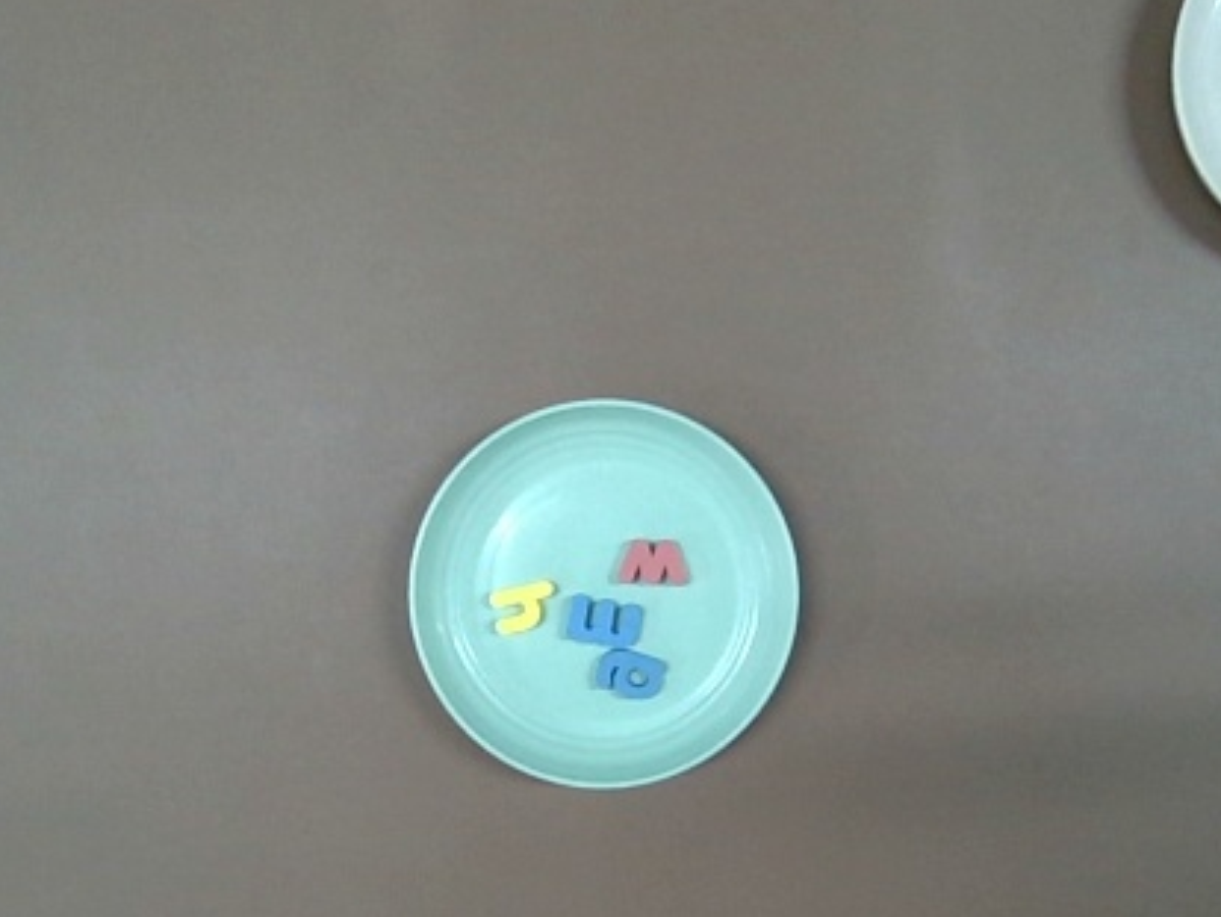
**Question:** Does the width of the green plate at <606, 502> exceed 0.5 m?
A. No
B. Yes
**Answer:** A. No

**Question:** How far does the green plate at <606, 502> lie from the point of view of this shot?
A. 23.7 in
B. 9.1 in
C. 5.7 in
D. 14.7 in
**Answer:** A. 23.7 in

